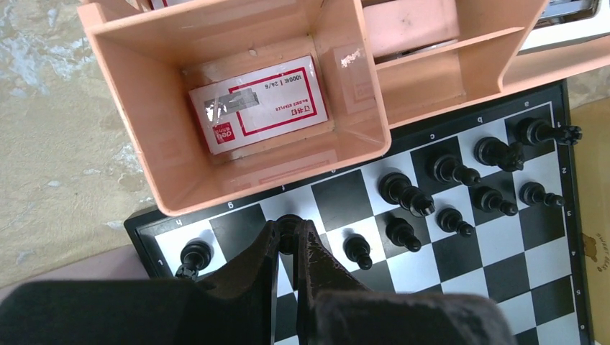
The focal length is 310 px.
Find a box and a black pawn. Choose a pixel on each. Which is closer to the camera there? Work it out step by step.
Box: at (261, 104), depth ≈ 16.8 cm
Black pawn: at (532, 193), depth ≈ 19.4 cm
Compare the depths: 16.8 < 19.4
Answer: box
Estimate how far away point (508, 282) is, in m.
0.215
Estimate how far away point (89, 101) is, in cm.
17.4
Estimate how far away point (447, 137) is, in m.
0.186
